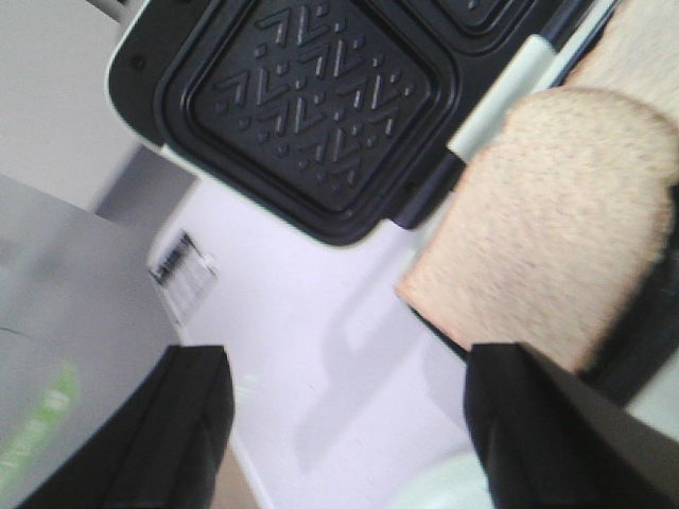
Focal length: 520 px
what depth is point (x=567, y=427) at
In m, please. 0.078 m
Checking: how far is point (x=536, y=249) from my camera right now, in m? 0.226 m
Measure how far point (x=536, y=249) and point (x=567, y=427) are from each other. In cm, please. 15.8 cm
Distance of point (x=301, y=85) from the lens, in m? 0.256 m
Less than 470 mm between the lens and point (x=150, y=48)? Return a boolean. True
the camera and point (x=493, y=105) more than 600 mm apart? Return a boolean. False
